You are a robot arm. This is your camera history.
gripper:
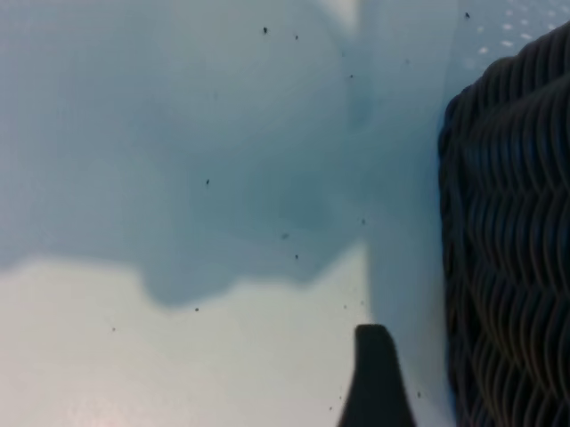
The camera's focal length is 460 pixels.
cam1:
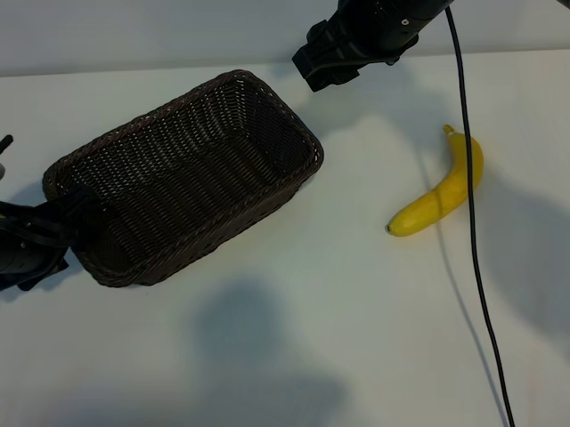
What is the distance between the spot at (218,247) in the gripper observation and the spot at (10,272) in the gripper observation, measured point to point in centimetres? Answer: 7.5 cm
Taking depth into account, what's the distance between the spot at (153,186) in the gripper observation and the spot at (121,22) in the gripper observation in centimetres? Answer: 6.1 cm
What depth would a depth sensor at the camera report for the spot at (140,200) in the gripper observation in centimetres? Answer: 17.9 cm
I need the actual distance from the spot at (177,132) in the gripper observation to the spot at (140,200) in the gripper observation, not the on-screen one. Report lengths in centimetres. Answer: 3.0 cm
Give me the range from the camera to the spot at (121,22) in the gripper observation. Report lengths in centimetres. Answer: 17.0 cm
